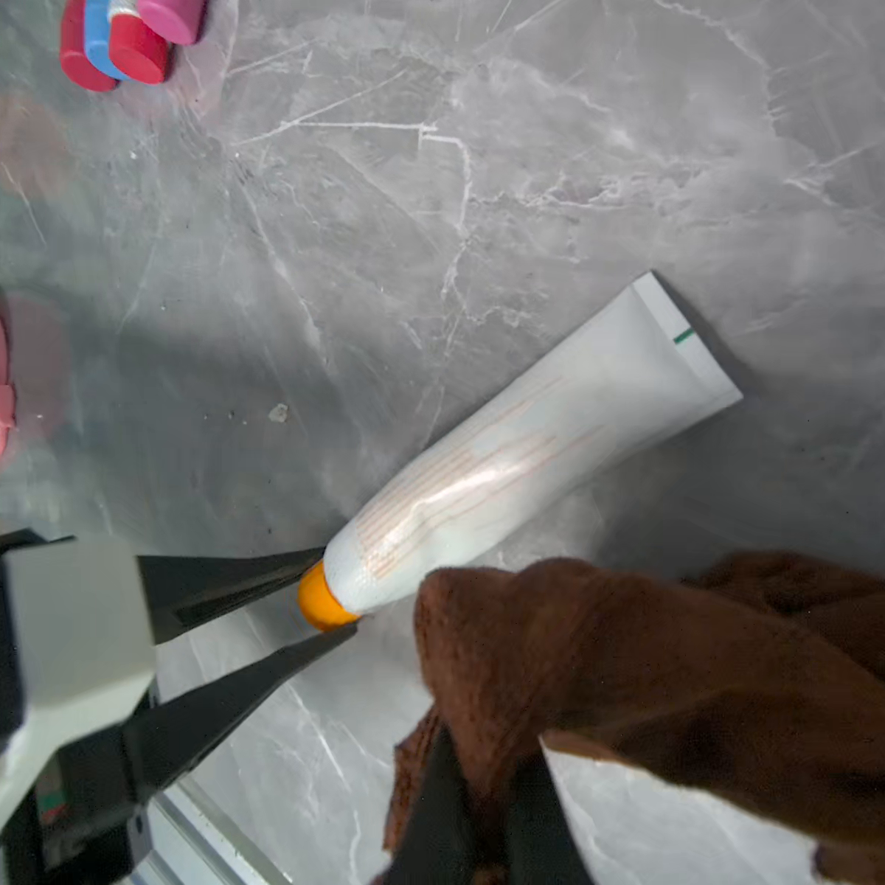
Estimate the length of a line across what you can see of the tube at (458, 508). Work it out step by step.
True span: about 17.8 cm
Edges: (309, 619), (695, 334)
Apparent span = sqrt((695 - 309)^2 + (619 - 334)^2) = 480 px
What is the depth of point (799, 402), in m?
0.143
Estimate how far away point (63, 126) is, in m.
0.377
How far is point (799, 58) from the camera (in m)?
0.147
